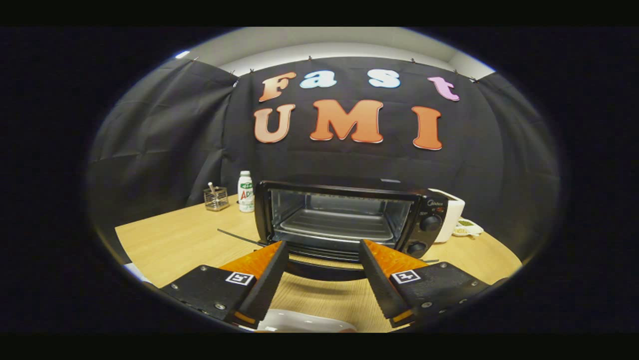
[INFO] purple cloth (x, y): Not in frame
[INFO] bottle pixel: (245, 191)
